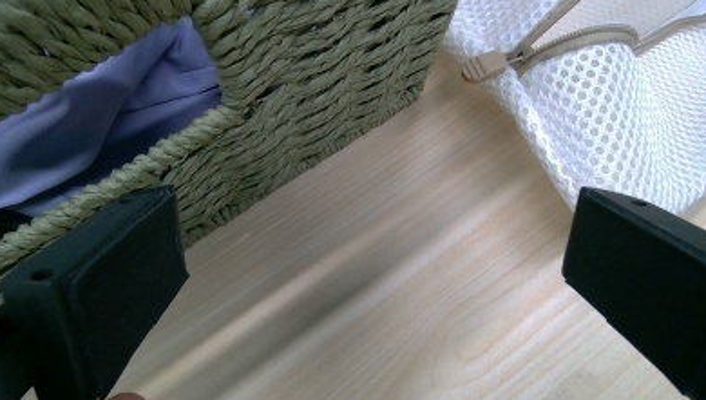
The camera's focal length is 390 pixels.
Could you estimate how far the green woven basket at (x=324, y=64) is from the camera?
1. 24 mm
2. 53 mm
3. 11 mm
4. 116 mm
4
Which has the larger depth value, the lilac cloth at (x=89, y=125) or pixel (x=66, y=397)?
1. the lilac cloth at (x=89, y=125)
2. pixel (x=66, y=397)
1
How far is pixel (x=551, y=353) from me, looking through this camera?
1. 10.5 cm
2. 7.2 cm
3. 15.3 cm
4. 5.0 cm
3
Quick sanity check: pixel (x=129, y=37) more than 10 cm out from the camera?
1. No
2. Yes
1
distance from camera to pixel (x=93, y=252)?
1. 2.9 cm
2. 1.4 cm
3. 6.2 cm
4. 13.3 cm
3
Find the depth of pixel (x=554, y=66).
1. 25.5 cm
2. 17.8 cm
2
